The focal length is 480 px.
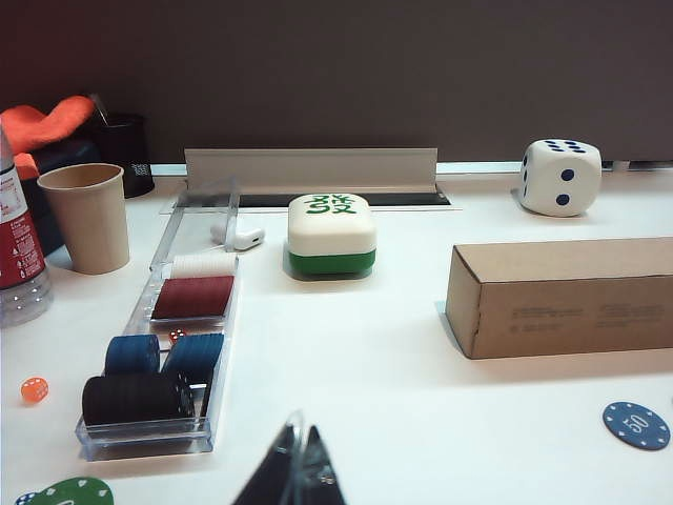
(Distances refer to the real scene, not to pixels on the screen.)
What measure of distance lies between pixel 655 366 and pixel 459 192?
1.262 feet

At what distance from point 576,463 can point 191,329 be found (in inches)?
11.03

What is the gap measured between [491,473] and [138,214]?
0.518 meters

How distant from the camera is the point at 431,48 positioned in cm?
66.6

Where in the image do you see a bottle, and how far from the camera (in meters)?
(16, 242), 0.377 meters

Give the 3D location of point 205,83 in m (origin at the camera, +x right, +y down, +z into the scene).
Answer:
(-0.196, -0.238, 0.671)

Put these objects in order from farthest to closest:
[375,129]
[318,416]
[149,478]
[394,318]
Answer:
[375,129], [394,318], [318,416], [149,478]

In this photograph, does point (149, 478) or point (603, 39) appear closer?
point (149, 478)

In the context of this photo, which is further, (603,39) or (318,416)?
(603,39)

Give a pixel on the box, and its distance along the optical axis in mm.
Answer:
(568, 298), 349 mm

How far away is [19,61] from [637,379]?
79.5 cm

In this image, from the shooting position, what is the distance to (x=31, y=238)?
39.1 centimetres

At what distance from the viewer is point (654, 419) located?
0.312 meters

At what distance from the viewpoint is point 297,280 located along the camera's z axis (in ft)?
1.536

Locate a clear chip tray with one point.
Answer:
(158,437)

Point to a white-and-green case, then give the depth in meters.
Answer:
(331, 235), 0.445 meters

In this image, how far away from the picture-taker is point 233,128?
70.5 cm

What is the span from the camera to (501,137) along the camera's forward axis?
29.01 inches

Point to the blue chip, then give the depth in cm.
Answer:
[636,426], 30.6 cm

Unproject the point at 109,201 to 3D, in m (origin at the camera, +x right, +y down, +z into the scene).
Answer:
(-0.221, -0.049, 0.450)

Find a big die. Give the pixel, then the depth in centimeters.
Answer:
(559, 177), 59.1 centimeters

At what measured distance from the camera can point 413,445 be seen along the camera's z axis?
29.3 cm

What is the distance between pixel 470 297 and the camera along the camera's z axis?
1.161 ft
